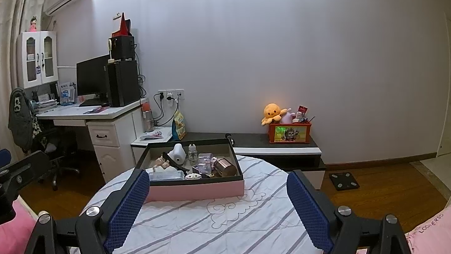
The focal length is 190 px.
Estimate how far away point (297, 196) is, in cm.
9.5
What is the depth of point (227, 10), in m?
1.391
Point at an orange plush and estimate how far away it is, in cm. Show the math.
Pixel: (273, 113)
Opposite edges: (269, 123), (277, 105)
Apparent size = sqrt((277 - 269)**2 + (123 - 105)**2) = 20 px
Real size ~ 15.2 cm
Distance from the camera = focal length * real size / apparent size = 190 * 15.2 / 20 = 144.4 cm
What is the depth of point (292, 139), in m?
1.396
